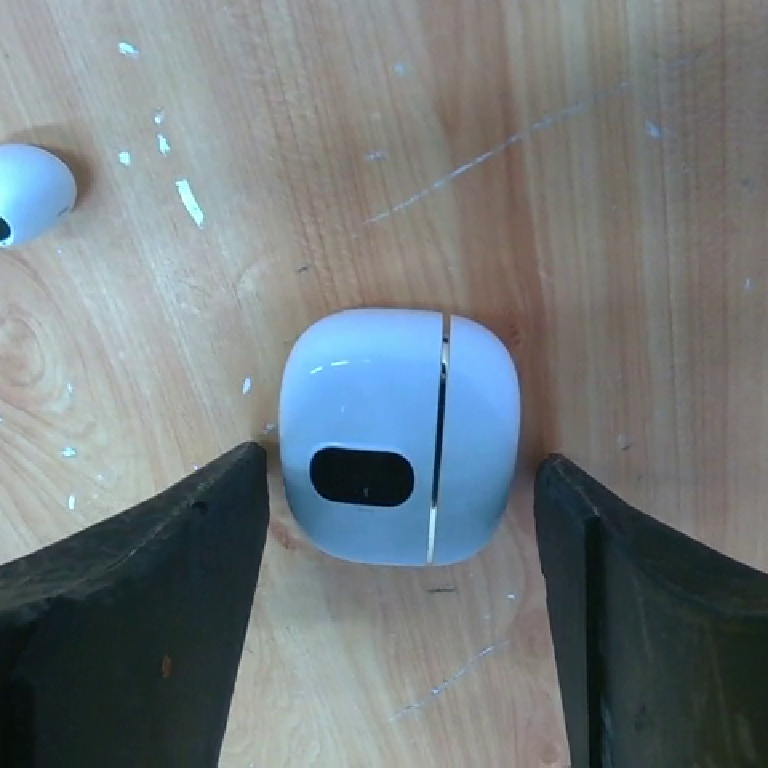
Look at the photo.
The direct distance between the white charging case located at (397,399) and the white earbud located at (12,200) works out to 0.071 m.
The real width of the white charging case is roughly 0.044 m.
The depth of the white charging case is 0.119 m.
The z-distance from the camera to the white earbud is 0.111 m.
